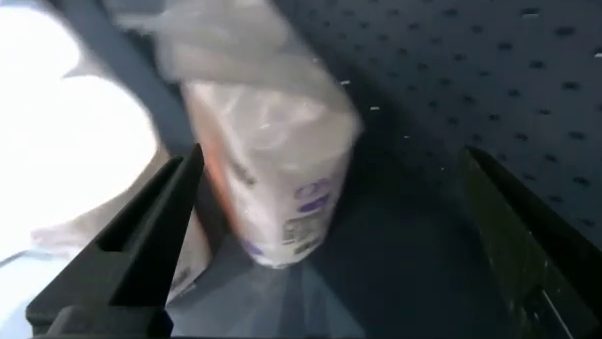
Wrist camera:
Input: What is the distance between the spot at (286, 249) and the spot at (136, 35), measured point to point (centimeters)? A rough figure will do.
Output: Roughly 39 cm.
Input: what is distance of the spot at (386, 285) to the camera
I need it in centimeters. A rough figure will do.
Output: Looks like 28 cm.
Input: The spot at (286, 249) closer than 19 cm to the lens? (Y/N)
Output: N.
